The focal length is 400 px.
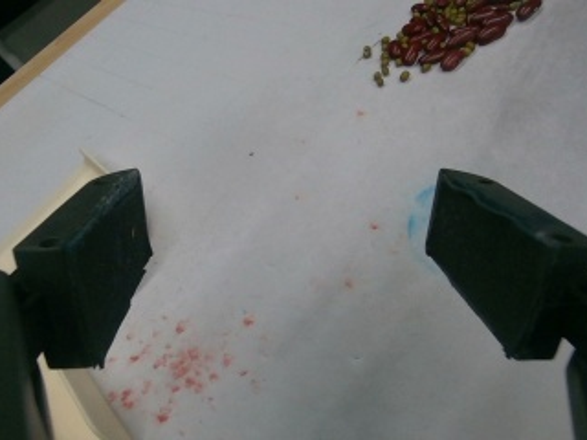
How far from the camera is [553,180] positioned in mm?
170

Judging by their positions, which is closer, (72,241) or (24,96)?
(72,241)

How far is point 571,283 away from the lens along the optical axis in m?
0.077

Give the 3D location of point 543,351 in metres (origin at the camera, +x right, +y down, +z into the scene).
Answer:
(0.050, 0.026, 0.082)

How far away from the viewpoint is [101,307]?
8.2 cm

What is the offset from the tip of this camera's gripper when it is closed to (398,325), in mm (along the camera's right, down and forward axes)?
(42, 45, 47)

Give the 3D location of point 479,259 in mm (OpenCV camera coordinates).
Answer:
(42, 9, 93)

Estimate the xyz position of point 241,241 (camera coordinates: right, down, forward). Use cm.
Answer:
(-2.6, 1.0, 19.5)

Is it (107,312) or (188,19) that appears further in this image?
(188,19)

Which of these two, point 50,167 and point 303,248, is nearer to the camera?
point 303,248

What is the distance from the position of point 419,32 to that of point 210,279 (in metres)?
0.185

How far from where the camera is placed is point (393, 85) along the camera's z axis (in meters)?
0.224

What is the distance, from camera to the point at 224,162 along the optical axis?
0.748ft

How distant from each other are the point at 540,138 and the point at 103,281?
0.186 m

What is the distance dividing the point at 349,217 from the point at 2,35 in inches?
66.67

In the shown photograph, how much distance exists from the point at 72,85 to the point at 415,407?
35.2 cm

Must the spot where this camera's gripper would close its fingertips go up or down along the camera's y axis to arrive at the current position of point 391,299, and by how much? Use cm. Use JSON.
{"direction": "down", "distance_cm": 3.6}

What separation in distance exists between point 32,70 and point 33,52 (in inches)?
51.74

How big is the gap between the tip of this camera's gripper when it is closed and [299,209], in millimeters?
88

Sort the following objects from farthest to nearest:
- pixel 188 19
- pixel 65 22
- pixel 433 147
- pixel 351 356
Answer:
pixel 65 22 → pixel 188 19 → pixel 433 147 → pixel 351 356

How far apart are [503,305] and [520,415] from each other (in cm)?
6.9

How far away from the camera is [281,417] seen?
0.148 m

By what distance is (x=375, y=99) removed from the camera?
222mm

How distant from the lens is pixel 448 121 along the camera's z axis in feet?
0.657

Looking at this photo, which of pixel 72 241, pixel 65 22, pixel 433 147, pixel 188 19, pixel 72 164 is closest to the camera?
pixel 72 241

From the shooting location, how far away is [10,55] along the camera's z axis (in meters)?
1.371

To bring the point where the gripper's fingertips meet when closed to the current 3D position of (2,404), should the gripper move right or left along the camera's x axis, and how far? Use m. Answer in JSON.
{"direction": "left", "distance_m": 0.034}
